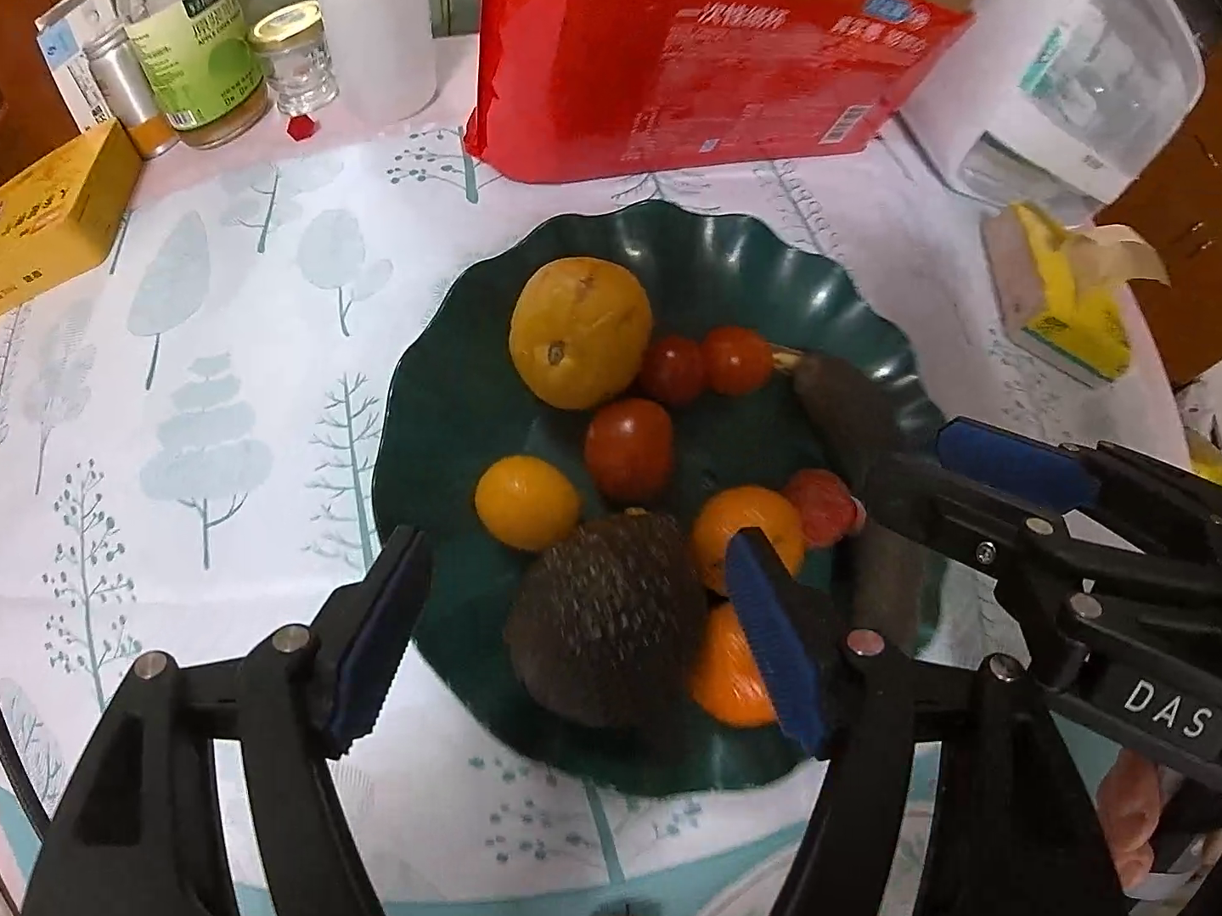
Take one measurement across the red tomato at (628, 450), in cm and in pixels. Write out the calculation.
True size ~ 3.1 cm
Opposite edges: (584, 450), (672, 450)
Size in pixels = 672 - 584 = 88 px
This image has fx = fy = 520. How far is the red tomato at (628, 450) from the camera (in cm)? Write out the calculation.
Depth = focal length * true size / size in pixels = 520 * 3.1 / 88 = 18.3 cm
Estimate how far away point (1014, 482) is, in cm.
11.6
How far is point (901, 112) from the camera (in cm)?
31.7
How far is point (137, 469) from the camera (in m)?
0.18
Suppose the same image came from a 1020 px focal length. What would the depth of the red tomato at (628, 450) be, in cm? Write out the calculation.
Depth = focal length * true size / size in pixels = 1020 * 3.1 / 88 = 35.9 cm
